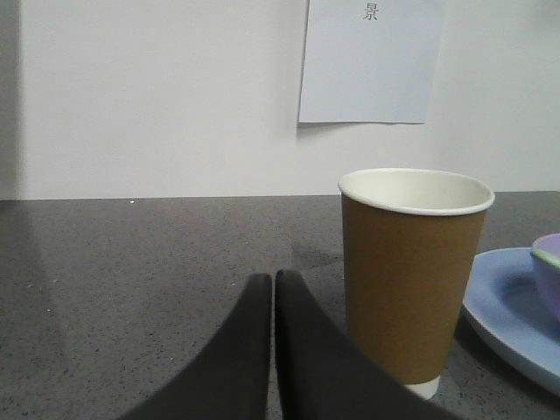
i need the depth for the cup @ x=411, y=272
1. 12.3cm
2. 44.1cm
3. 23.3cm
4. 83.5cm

3

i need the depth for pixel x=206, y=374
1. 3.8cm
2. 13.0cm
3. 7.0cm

3

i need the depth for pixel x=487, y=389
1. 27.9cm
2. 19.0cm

1

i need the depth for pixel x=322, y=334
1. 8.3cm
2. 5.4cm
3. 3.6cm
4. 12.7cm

1

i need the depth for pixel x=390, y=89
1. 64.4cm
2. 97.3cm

1

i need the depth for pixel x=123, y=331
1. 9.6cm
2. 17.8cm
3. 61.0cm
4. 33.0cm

4

